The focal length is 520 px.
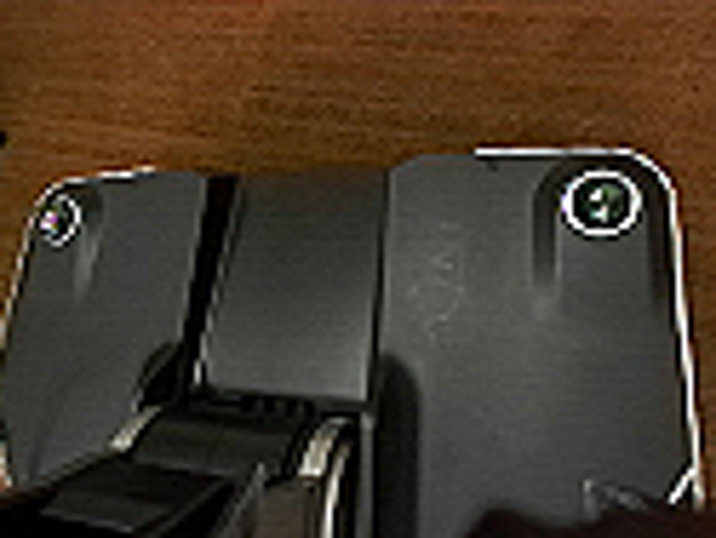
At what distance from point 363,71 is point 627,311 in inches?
21.31

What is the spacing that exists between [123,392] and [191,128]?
1.675ft

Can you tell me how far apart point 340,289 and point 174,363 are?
6.71 inches

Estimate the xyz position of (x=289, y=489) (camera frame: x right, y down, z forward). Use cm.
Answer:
(-4.1, 13.3, 31.2)

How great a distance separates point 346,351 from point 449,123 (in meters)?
0.402

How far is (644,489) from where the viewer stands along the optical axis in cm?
36.8

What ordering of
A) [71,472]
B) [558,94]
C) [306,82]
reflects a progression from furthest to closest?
1. [306,82]
2. [558,94]
3. [71,472]

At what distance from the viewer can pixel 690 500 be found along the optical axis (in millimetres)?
354

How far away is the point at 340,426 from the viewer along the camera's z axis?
0.370m

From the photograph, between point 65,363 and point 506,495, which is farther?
point 65,363

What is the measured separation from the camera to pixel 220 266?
534mm

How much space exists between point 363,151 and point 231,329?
36.0 cm

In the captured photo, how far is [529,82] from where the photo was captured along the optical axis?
701 mm

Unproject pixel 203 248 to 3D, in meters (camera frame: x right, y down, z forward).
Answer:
(-0.155, -0.020, 0.519)

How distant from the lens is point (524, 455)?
0.389m

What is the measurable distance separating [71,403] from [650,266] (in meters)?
0.532

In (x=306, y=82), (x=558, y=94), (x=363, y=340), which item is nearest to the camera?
(x=363, y=340)

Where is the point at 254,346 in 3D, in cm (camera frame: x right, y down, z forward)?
(-10.0, 7.5, 50.0)

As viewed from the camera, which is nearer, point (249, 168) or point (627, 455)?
point (627, 455)

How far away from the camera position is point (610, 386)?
38.8cm

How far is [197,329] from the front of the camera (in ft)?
1.648

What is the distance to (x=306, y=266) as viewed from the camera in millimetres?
516
